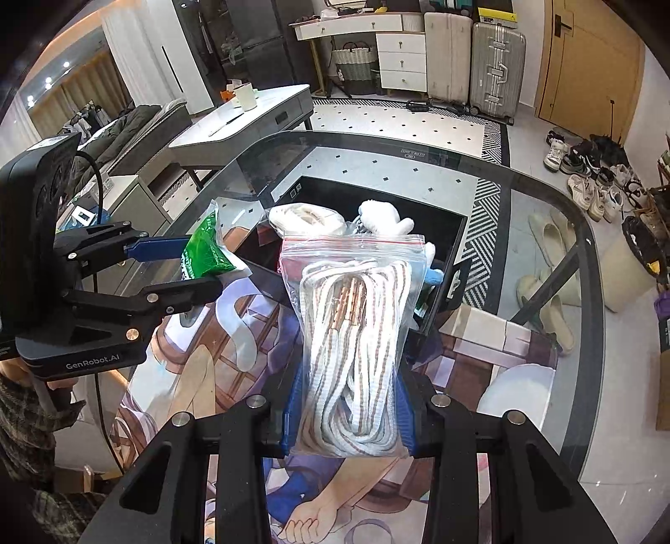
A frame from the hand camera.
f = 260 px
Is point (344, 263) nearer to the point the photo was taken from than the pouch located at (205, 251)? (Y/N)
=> Y
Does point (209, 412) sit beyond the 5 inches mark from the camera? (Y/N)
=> Y
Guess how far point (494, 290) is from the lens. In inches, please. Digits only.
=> 26.4
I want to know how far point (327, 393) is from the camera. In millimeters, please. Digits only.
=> 98
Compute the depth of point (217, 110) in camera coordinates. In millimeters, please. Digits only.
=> 1013
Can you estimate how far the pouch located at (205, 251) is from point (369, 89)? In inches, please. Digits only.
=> 80.4
